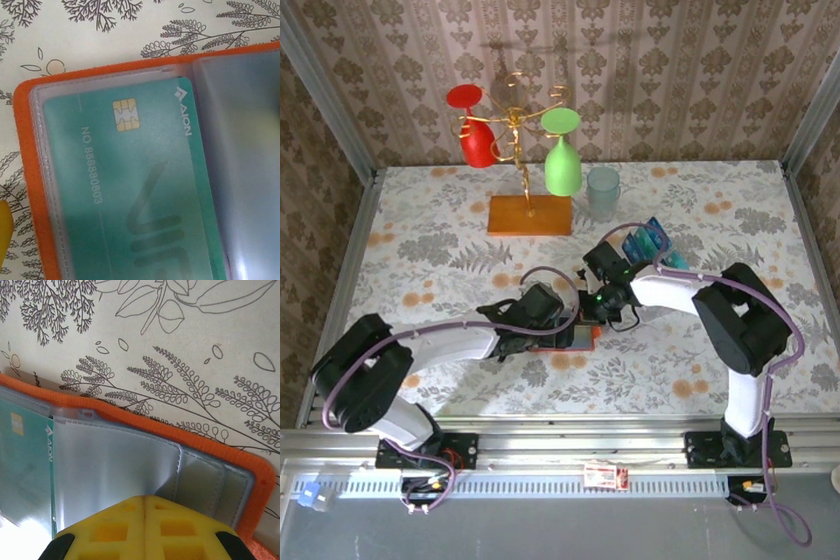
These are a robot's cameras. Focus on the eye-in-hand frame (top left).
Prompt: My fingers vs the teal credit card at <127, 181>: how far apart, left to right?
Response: Left: 0.3 inches.

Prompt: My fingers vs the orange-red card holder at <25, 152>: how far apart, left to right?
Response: Left: 1.9 inches.

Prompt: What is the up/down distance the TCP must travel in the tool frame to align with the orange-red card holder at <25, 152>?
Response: Up: 0.4 inches.

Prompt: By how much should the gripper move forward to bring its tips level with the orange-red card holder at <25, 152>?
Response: 0.7 inches.

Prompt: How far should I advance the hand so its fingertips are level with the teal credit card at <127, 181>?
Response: 0.4 inches.

